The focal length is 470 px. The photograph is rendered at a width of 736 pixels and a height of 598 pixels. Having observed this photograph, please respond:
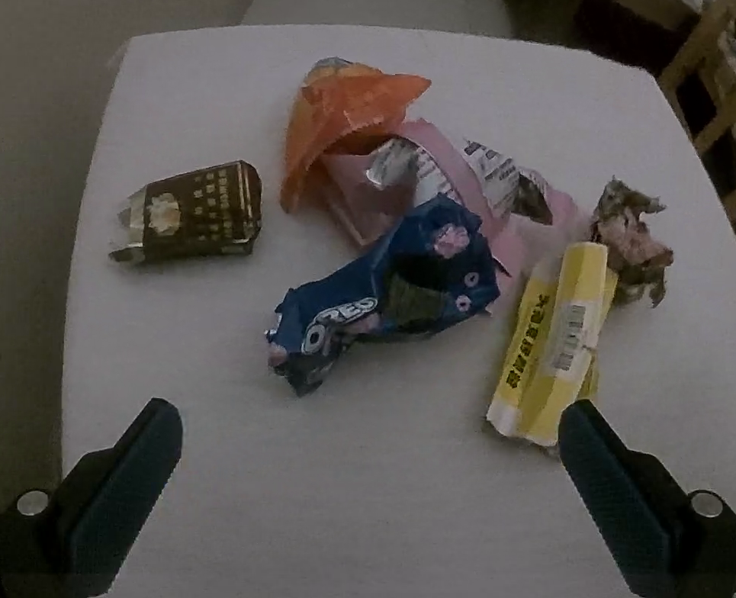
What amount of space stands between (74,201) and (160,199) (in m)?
0.34

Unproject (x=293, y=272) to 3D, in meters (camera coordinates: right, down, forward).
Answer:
(-0.042, -0.015, 0.265)

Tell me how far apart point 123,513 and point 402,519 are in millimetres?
176

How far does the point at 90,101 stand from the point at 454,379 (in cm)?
52.6

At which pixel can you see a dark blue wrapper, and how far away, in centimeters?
(387, 297), 20.3 centimeters

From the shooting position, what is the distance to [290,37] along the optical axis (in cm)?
34.1

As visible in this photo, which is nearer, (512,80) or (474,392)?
(474,392)

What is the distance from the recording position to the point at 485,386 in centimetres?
25.7

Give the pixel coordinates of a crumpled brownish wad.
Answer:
[631,243]

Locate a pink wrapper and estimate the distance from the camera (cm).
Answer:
(432, 190), 21.8 cm

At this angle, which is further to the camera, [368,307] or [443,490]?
[443,490]

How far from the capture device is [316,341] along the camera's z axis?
0.640 feet

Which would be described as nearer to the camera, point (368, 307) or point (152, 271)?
point (368, 307)

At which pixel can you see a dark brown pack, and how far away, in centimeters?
[188,213], 24.4 centimeters

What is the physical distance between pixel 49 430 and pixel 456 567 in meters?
0.51

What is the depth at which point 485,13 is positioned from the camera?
114.3 cm

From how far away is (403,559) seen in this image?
8.47 inches

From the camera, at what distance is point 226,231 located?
0.814 ft

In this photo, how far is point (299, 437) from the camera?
23.2 centimetres

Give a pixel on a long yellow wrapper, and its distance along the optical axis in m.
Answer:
[554,350], 0.234 m

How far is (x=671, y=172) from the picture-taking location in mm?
359

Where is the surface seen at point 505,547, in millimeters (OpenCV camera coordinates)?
(74, 137, 224)

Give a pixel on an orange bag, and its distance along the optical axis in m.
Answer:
(341, 121), 0.220 m
